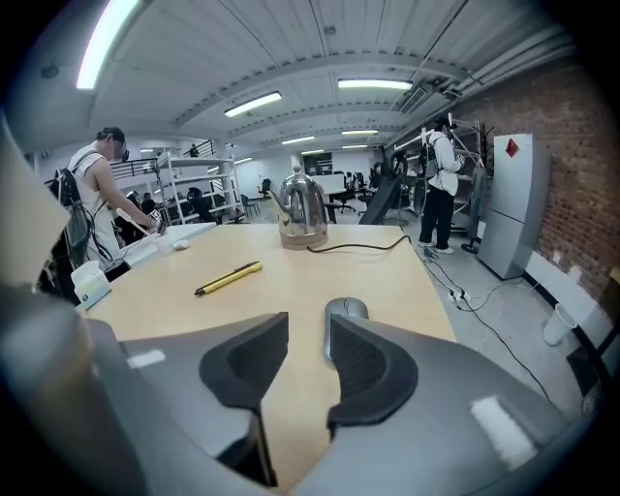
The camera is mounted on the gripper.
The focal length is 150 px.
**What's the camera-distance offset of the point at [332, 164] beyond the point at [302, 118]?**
1.33 meters

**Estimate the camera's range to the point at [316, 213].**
0.40 meters

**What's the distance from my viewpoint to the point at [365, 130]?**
3.84 meters

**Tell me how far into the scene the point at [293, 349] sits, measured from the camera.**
0.16 meters

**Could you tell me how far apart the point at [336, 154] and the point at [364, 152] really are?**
0.96 meters

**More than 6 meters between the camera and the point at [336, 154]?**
Nope

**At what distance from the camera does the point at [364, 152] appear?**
4.32 meters

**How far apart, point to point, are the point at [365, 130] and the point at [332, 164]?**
1.56 meters

